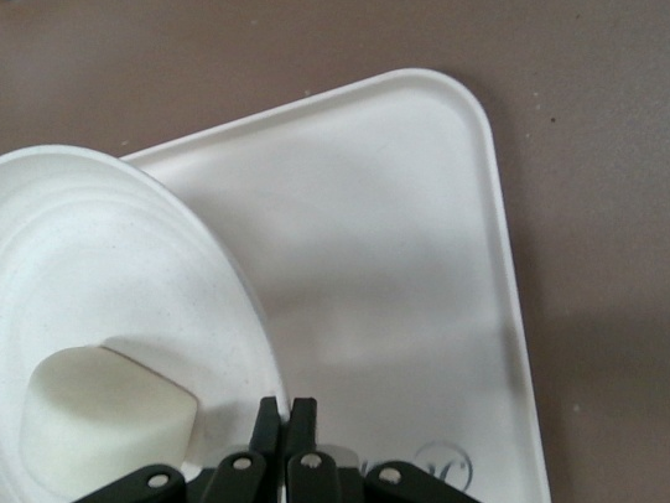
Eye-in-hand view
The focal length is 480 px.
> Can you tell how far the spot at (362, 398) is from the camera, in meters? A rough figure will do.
0.22 meters
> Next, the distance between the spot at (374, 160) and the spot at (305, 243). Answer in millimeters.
50 millimeters
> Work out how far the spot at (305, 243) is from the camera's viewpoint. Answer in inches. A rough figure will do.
9 inches
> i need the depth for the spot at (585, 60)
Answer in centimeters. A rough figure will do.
18 centimeters
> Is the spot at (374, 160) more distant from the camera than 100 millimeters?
yes
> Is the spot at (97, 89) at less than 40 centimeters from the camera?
yes
